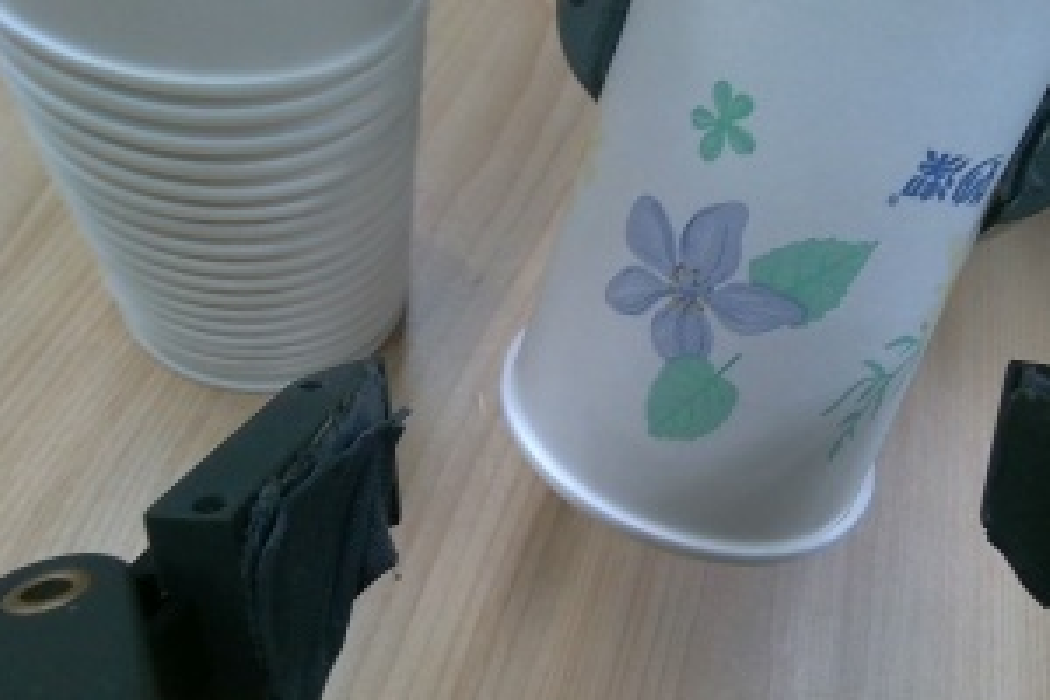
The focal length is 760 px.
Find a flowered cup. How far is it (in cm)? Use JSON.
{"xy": [820, 103], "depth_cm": 8.7}
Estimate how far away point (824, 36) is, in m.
0.084
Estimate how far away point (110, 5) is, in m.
0.103
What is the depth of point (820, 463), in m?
0.112
